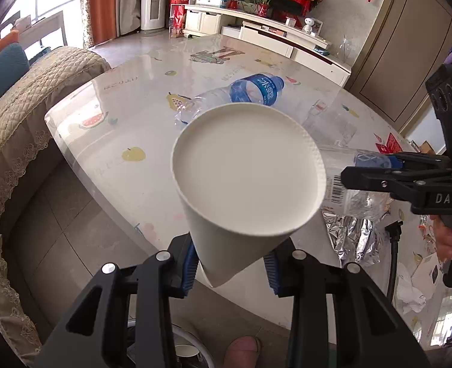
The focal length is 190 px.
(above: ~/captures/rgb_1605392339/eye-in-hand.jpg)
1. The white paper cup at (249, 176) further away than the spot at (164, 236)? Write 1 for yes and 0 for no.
0
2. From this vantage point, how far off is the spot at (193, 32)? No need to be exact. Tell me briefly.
1622 mm from the camera.
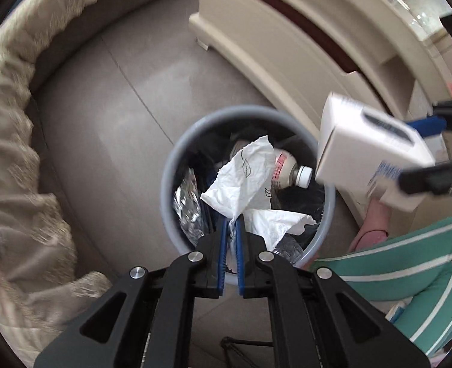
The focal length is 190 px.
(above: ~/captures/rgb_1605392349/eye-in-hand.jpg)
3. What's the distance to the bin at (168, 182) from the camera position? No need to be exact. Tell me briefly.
That's 212 mm.
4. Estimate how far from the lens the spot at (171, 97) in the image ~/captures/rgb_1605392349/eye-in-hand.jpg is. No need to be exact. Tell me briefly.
About 471 mm from the camera.
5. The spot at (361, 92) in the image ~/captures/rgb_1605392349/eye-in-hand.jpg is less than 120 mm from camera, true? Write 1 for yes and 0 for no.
0
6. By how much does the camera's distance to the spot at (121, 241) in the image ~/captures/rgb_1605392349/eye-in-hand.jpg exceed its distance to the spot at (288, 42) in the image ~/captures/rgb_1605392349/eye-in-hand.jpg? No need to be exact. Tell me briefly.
Depth difference is 143 mm.
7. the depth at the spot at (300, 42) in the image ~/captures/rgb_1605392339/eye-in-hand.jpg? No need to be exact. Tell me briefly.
That's 1204 mm.
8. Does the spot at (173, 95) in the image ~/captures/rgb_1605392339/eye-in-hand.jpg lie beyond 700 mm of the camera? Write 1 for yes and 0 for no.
0
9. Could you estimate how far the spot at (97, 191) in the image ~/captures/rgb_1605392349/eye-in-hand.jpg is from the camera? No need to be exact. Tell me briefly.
About 424 mm.
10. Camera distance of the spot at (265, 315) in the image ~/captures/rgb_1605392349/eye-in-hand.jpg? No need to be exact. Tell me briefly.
453 mm.
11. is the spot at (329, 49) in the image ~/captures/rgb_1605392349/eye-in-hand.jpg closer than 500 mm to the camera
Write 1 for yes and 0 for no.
1
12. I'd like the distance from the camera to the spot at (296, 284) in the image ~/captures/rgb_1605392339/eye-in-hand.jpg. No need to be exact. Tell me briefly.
It's roughly 64 mm from the lens.
